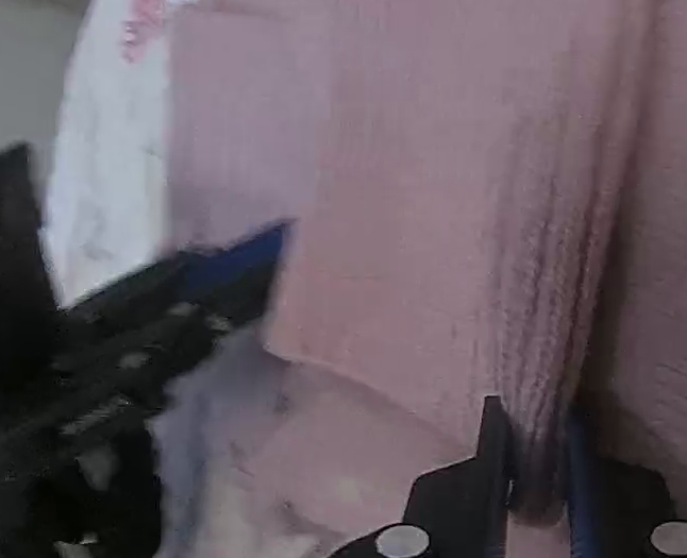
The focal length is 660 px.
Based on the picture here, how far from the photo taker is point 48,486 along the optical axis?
245 mm

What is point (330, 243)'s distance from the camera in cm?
20.1

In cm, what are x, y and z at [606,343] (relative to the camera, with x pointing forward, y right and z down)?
(12.1, 5.1, 1.3)

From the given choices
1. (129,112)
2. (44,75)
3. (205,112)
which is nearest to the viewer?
(205,112)

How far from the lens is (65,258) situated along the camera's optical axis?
67.1 cm

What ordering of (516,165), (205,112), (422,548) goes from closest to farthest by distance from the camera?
(422,548)
(516,165)
(205,112)

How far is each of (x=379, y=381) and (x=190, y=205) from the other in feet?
0.652

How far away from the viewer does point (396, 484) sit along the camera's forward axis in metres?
0.192

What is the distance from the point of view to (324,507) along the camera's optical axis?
22.5 centimetres

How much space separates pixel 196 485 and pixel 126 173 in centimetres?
25.9

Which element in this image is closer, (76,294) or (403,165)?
(403,165)

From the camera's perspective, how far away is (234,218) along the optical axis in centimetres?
30.3

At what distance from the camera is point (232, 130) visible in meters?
0.311

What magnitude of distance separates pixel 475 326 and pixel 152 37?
1.498ft

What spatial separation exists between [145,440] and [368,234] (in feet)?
0.457

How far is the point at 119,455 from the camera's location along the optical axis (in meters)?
0.254

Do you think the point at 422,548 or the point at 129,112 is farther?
the point at 129,112

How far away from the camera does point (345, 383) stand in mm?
220

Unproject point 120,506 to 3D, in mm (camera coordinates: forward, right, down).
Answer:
(258, -100, 95)

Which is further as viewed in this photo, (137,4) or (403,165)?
(137,4)

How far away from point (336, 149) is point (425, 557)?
0.513 ft

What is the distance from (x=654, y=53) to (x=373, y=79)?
0.341ft

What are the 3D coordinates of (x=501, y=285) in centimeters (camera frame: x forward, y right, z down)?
(14.0, 3.4, 0.1)
